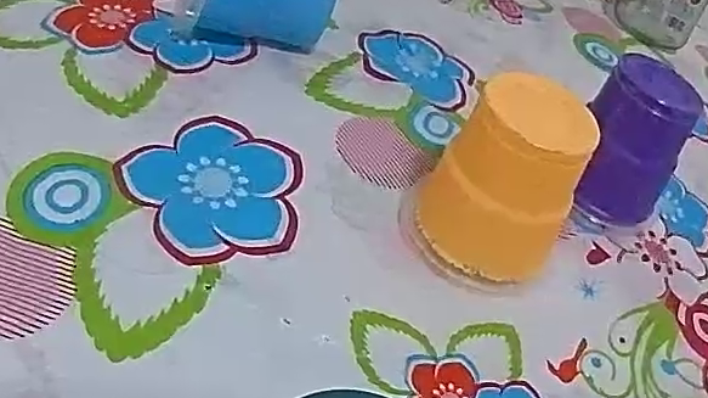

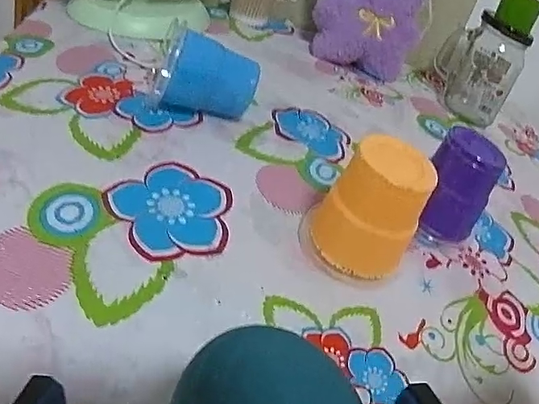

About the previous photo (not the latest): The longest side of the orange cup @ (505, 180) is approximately 9.4 cm.
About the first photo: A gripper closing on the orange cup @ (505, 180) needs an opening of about 6.0 cm.
